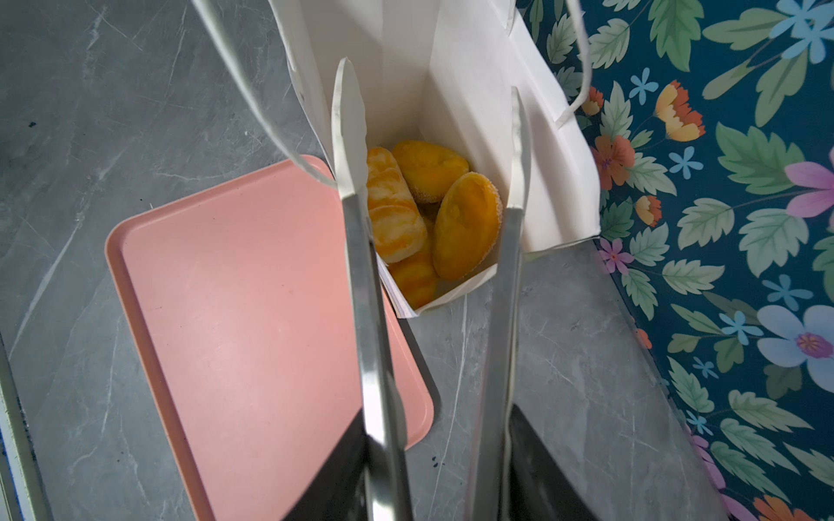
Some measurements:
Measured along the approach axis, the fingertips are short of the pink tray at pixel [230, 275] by 256 mm.
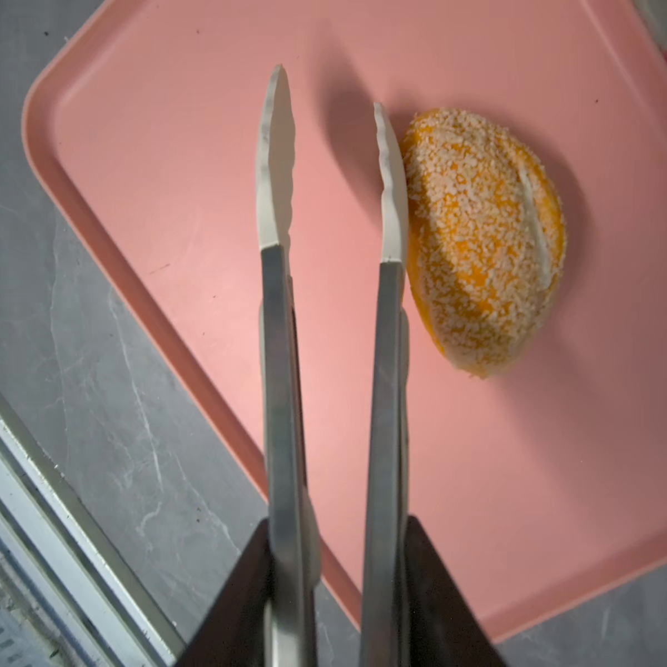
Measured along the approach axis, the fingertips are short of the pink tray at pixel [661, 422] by 89 mm.
